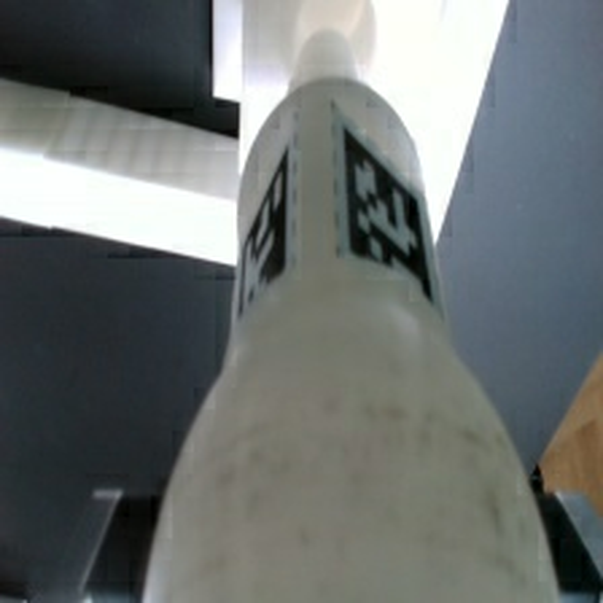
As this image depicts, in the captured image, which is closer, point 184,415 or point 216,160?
point 216,160

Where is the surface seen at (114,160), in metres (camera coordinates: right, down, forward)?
(-0.081, -0.032, 0.180)

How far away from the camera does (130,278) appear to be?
0.235 metres

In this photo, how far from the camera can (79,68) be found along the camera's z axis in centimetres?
18.9

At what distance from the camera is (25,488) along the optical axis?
30.5 centimetres

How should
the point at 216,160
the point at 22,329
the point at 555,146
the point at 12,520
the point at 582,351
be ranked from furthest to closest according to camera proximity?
the point at 12,520 → the point at 582,351 → the point at 22,329 → the point at 555,146 → the point at 216,160

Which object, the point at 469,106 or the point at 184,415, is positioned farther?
the point at 184,415

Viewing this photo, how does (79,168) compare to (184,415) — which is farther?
(184,415)

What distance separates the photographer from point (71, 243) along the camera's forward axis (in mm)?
225

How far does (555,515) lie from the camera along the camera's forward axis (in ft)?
0.315

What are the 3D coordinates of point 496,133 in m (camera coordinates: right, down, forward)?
(0.094, -0.045, 0.210)

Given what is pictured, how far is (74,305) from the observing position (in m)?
0.241

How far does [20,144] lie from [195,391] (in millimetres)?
129

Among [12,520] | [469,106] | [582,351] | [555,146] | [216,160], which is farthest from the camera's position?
[12,520]

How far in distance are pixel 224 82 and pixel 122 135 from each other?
0.047 metres

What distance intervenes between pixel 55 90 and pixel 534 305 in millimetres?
264

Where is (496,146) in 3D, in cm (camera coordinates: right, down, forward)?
(9.5, -4.2, 21.3)

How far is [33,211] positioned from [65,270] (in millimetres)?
54

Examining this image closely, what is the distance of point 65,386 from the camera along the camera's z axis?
0.266 meters

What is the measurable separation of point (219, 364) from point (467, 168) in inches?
6.14

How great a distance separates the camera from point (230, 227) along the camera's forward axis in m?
0.188

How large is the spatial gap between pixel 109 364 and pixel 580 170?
272 millimetres

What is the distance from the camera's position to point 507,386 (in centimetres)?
28.5
